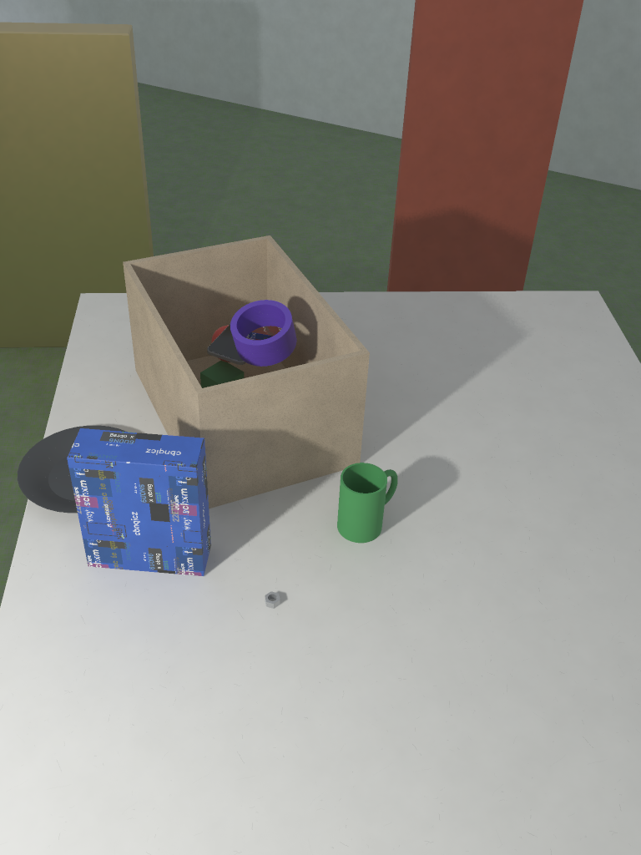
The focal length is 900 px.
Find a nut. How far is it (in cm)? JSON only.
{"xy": [272, 603], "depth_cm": 120.2}
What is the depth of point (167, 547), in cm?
121.3
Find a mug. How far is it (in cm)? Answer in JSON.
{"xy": [363, 508], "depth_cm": 125.9}
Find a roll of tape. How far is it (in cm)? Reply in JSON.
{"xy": [258, 320], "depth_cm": 142.1}
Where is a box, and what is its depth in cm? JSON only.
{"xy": [142, 501], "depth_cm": 116.0}
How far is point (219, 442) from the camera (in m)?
1.274
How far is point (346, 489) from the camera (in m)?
1.252
